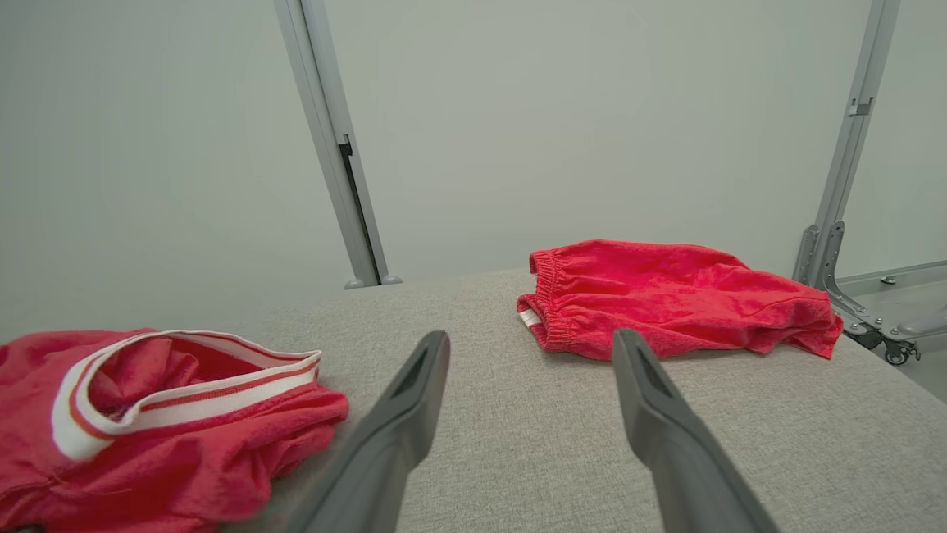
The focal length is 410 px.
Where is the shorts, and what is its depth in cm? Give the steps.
Pixel: (680, 298)
Opposite edges: (518, 300), (828, 300)
Apparent size = 828 - 518 = 310 px
Real size: about 24.1 cm
Depth = focal length * real size / apparent size = 410 * 24.1 / 310 = 31.9 cm
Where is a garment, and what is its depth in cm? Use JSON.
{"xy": [163, 421], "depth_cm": 17.7}
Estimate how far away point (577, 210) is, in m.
0.808
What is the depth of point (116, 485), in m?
0.156
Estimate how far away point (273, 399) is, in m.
0.210
